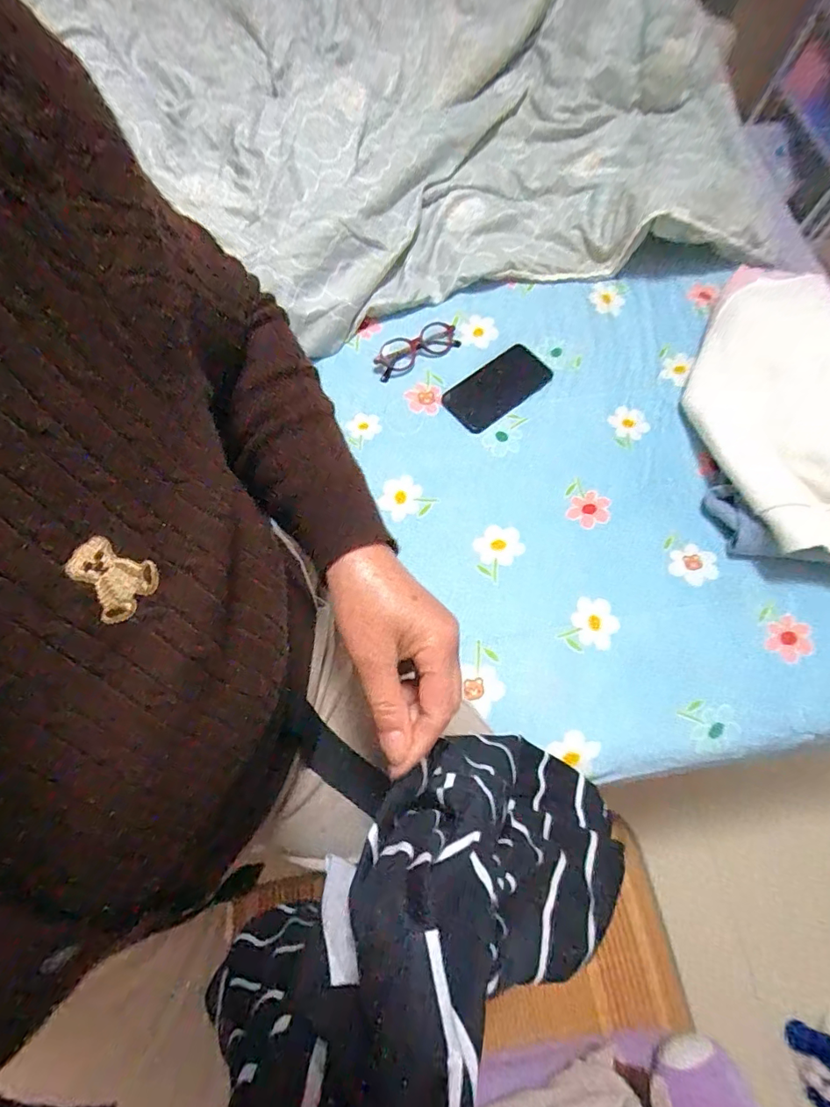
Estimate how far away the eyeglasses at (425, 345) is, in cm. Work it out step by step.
Edges: (373, 367), (455, 333)
Real size parallel to the image plane ~ 13.0 cm
Apparent size = sqrt((455 - 373)**2 + (367 - 333)**2) = 89 px
Focal length ~ 490 px
Distance = focal length * real size / apparent size = 490 * 13.0 / 89 = 71.6 cm
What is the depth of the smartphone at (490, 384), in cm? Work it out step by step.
Edges: (455, 419), (538, 358)
Real size parallel to the image plane ~ 15.0 cm
Apparent size = sqrt((538 - 455)**2 + (419 - 358)**2) = 103 px
Distance = focal length * real size / apparent size = 490 * 15.0 / 103 = 71.4 cm
